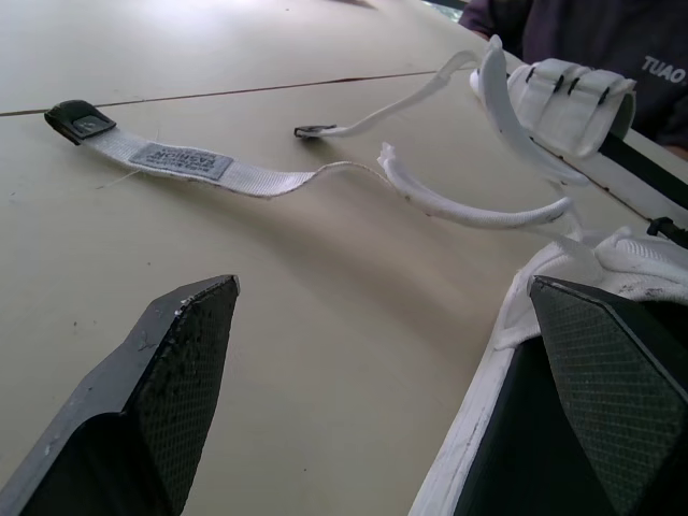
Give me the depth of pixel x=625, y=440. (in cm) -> 6.7 centimetres
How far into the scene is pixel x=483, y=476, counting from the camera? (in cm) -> 13.0 centimetres
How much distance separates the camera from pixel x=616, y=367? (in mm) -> 69 millimetres
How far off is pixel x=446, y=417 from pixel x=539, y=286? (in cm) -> 7.7 centimetres
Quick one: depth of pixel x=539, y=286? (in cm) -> 10.3 centimetres
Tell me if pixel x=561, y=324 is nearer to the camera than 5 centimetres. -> No
